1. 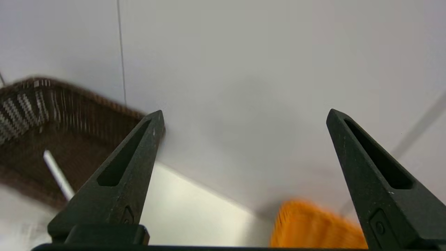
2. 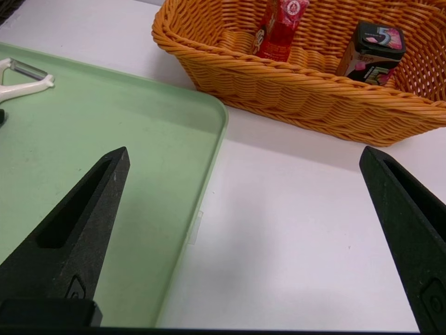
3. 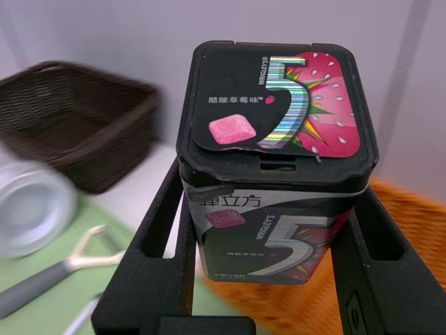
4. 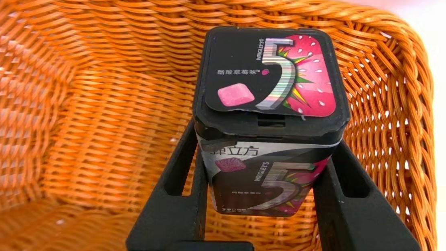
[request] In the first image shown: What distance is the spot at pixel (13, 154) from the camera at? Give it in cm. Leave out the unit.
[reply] 40
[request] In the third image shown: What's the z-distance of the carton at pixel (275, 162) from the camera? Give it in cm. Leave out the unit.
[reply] 8
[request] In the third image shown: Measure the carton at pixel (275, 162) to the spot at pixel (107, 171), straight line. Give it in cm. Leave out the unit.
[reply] 42
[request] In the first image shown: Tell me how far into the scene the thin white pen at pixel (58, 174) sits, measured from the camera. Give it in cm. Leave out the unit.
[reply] 39
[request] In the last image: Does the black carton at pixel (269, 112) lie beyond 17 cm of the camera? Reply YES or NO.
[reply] NO
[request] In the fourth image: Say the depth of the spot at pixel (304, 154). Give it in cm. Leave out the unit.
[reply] 8
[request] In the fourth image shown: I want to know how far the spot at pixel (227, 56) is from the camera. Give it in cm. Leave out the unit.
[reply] 9
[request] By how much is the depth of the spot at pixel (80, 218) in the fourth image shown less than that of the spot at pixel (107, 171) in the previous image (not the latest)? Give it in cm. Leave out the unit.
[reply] 27
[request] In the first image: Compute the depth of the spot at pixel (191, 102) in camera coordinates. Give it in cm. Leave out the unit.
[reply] 35
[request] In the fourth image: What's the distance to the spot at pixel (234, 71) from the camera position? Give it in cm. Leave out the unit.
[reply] 9
